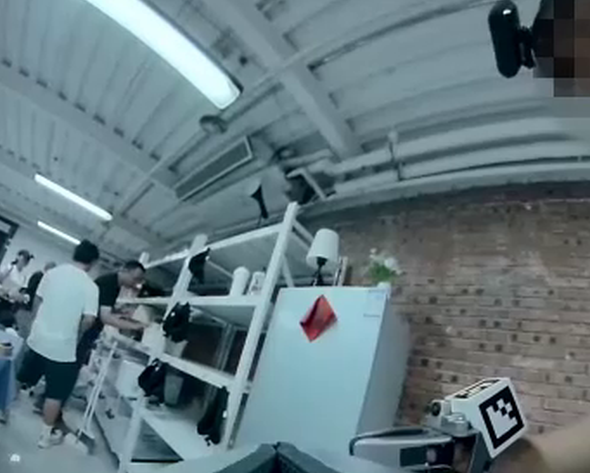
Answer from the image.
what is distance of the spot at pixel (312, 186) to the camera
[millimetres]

about 2140 millimetres

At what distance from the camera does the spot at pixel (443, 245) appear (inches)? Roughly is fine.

about 61 inches

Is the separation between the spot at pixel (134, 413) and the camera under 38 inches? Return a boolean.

false

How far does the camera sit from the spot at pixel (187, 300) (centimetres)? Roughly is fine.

about 165 centimetres

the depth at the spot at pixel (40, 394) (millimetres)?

about 1560 millimetres

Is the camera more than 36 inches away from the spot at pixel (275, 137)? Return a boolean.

true

